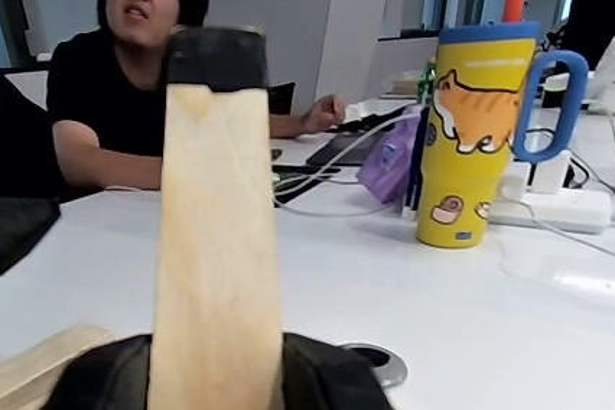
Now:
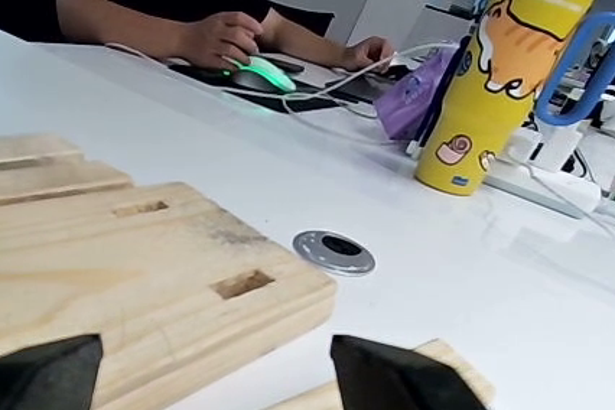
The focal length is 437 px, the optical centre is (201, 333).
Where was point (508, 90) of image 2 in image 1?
[481, 147]
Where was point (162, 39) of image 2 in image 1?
[150, 173]
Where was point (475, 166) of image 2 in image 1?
[474, 219]
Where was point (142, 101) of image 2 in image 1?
[147, 243]
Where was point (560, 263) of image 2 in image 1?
[594, 298]
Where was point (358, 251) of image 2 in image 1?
[387, 359]
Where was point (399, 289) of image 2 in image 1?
[438, 389]
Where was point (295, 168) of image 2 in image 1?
[301, 271]
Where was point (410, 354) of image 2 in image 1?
on the gripper
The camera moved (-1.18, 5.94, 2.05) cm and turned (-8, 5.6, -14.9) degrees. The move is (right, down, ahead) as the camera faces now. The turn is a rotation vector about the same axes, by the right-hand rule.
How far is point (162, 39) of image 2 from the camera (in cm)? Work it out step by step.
Match in image 1: (150, 173)
Lens distortion: small
With the camera's turn undone = (150, 173) rotated by (8, -5.6, 14.9) degrees = (157, 83)
Parallax in y = 83 - 39 = 44 px
Pixels from centre = 83 - 333 = -250 px
Depth = (focal length * move down - pixels from centre * move ahead) / parallax = (437 * 5.94 - (-250) * 2.05) / 44 = (2595.78 - (-512.5)) / 44 = 3108.28 / 44 = 70.6 cm
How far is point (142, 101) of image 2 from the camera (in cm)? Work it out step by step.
Match in image 1: (147, 243)
Lens distortion: small
With the camera's turn undone = (147, 243) rotated by (8, -5.6, 14.9) degrees = (135, 158)
Parallax in y = 158 - 101 = 57 px
Pixels from centre = 158 - 333 = -175 px
Depth = (focal length * move down - pixels from centre * move ahead) / parallax = (437 * 5.94 - (-175) * 2.05) / 57 = (2595.78 - (-358.75)) / 57 = 2954.53 / 57 = 51.8 cm
